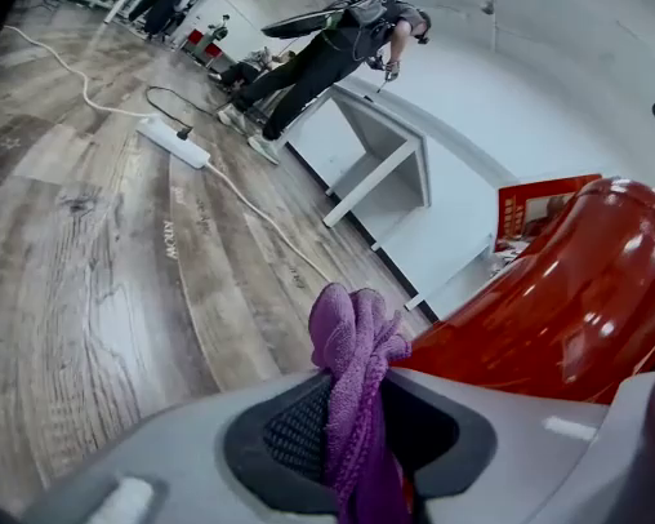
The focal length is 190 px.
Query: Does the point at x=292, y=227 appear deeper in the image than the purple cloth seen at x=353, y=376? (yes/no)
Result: yes
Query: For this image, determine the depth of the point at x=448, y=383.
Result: approx. 3 in
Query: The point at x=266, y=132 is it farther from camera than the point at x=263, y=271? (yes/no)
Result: yes
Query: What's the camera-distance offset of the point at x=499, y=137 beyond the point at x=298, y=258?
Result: approx. 27 in
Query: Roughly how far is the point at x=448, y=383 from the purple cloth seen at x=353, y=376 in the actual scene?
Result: approx. 2 in
